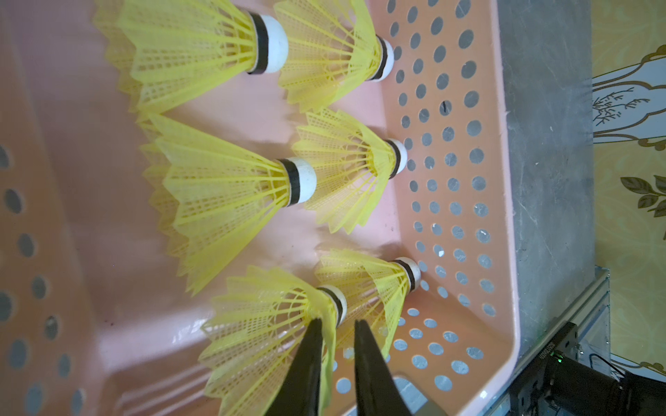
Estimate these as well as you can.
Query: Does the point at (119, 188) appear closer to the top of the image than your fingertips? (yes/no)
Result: yes
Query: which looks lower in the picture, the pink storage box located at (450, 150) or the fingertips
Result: the fingertips
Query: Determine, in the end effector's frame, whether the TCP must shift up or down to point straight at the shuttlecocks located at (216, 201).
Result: up
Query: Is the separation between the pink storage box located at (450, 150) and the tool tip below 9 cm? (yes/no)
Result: no
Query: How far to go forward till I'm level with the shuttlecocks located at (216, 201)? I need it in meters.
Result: 0.021 m
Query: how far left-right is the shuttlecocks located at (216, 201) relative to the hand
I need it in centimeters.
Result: left by 4.8 cm
